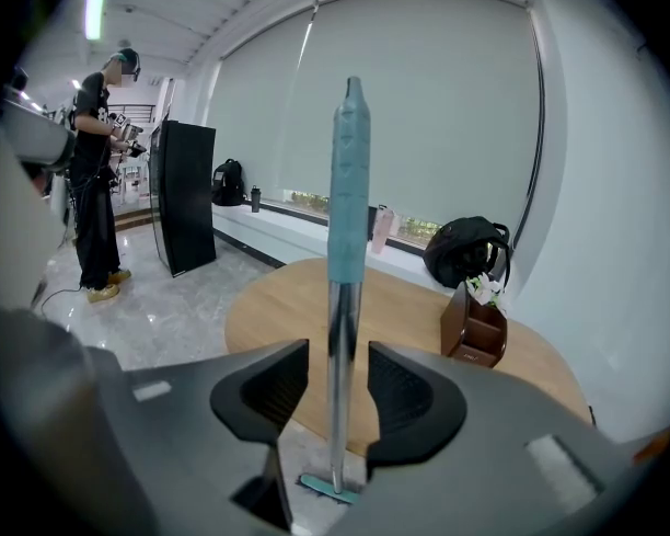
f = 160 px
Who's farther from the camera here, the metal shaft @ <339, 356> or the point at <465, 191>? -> Looking at the metal shaft @ <339, 356> and the point at <465, 191>, the one further back is the point at <465, 191>.
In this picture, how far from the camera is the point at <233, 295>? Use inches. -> From the lens, the point at <233, 295> is about 38.2 in away.
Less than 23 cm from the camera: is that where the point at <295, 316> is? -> No.
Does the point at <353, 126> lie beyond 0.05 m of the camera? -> Yes.
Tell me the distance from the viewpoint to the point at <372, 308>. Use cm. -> The camera is separated from the point at <372, 308> by 39.6 cm.
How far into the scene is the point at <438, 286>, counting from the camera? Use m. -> From where the picture was taken, the point at <438, 286> is about 0.727 m away.
